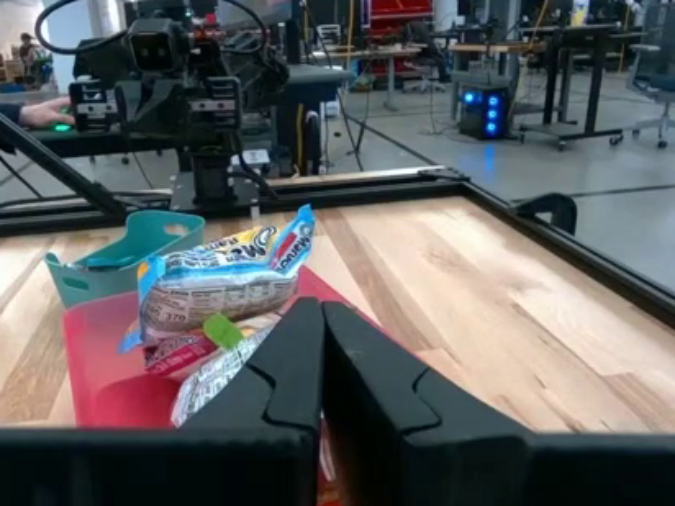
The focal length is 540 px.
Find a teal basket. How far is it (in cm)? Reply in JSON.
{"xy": [92, 277], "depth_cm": 45.9}
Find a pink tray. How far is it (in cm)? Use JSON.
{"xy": [120, 398], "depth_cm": 38.4}
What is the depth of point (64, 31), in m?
4.52
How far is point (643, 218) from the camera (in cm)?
289.9
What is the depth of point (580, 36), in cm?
418.0
